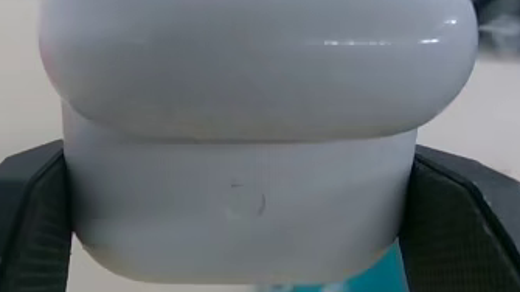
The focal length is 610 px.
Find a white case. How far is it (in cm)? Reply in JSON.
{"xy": [256, 121], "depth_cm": 7.8}
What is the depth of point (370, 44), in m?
0.074
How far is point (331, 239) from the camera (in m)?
0.089
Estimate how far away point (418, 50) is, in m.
0.075
